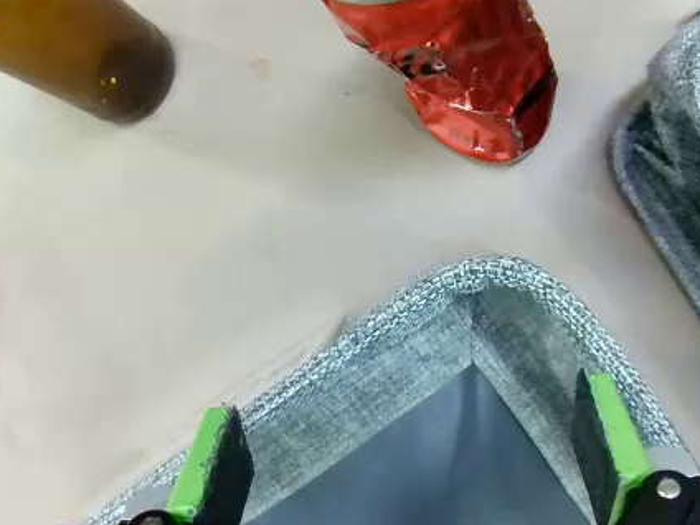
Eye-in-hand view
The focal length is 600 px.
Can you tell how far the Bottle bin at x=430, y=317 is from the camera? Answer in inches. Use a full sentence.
The depth of the Bottle bin at x=430, y=317 is 6.7 inches.
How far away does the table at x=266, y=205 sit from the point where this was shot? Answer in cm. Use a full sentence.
Seen from the camera, the table at x=266, y=205 lies at a depth of 26.3 centimetres.
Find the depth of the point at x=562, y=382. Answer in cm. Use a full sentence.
In camera coordinates, the point at x=562, y=382 has a depth of 18.7 centimetres.
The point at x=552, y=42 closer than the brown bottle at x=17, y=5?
no
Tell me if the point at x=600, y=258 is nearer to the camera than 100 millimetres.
no
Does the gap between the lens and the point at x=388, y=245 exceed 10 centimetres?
yes
